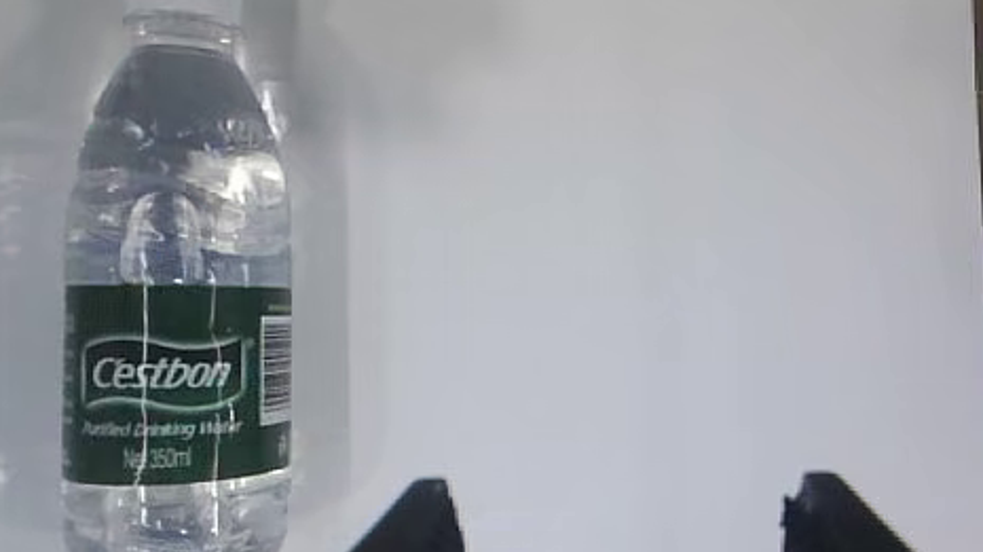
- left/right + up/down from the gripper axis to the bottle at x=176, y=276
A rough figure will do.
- You'd move 12 cm to the left and 4 cm down.
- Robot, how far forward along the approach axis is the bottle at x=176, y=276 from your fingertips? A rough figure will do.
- 16 cm or so.
